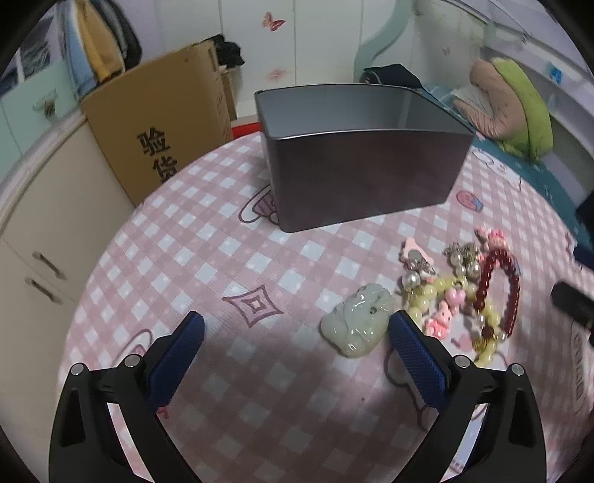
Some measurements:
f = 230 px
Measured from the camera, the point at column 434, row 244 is 0.142 m away.
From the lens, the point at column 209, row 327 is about 0.117 m away.
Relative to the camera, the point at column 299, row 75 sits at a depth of 1.107 m.
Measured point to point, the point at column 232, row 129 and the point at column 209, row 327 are 1.119 m apart.
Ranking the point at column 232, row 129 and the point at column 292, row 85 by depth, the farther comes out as the point at column 292, row 85.
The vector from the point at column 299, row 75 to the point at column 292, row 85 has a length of 0.083 m.
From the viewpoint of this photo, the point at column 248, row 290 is 0.130 m away.
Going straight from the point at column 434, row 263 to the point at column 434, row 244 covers 0.016 m.
